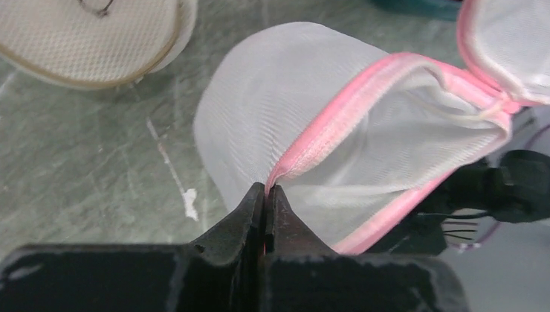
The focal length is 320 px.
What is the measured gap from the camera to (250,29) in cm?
36.7

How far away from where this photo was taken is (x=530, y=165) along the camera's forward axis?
14.94 inches

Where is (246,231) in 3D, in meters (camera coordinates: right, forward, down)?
(-0.008, 0.088, 0.021)

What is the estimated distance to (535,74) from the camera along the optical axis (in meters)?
0.175

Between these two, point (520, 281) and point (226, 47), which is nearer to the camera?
point (226, 47)

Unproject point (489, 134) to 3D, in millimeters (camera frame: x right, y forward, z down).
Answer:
(133, 194, -13)

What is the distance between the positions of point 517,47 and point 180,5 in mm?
274

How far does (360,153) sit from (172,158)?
198mm

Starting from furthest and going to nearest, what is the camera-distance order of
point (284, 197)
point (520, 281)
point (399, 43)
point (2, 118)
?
point (520, 281)
point (399, 43)
point (2, 118)
point (284, 197)

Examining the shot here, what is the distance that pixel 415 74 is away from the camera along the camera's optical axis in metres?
0.161

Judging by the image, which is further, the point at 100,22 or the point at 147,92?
the point at 147,92

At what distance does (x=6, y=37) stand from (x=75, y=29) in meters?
0.046

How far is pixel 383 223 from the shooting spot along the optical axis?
0.639 ft

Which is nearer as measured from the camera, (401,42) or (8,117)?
(8,117)

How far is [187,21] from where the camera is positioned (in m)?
0.323

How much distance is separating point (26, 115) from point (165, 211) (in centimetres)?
14.4

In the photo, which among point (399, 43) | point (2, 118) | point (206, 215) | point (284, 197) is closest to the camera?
point (284, 197)

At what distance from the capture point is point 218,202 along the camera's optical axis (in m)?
0.344

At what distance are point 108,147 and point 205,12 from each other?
173mm

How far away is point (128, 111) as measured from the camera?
1.013ft

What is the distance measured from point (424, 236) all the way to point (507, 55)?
35.5 cm

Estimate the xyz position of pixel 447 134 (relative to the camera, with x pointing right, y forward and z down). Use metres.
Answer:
(0.109, 0.198, -0.014)

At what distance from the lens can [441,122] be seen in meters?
0.197
